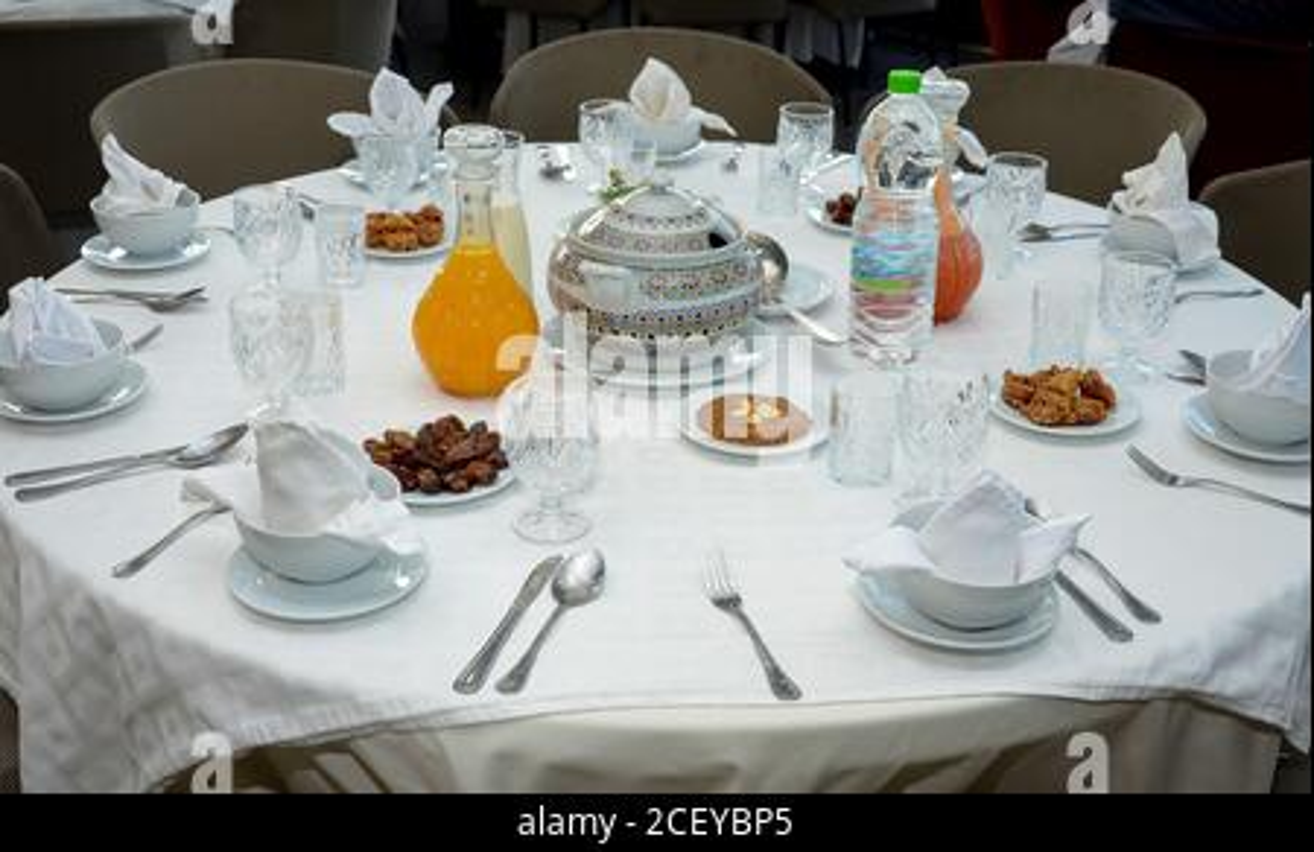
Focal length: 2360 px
Before I do anything, I need to know how wide the plastic water bottle @ (897,226) is. Use a full sentence.
The estimated width of the plastic water bottle @ (897,226) is 0.09 m.

I'd like the real length of the white dinner plate @ (696,374), please. Use a full sentence.
Tip to tip, the white dinner plate @ (696,374) measures about 0.22 m.

0.5 m wide hole, the decorated soup tureen @ (658,269) pass or not
yes

How far does the plastic water bottle @ (897,226) extend at its longest? Use a full sentence.
The longest measurement of the plastic water bottle @ (897,226) is around 0.30 m.

Decide: the bottle with orange liquid @ (474,287) or the silver spoon @ (132,465), larger in actual size. Use a full sentence.
When sizing up the bottle with orange liquid @ (474,287) and the silver spoon @ (132,465), the larger one is the bottle with orange liquid.

Say how far the decorated soup tureen @ (658,269) is from the plastic water bottle @ (897,226). Use a full sentence.
Measured point to point, the decorated soup tureen @ (658,269) and the plastic water bottle @ (897,226) are 0.26 m apart.

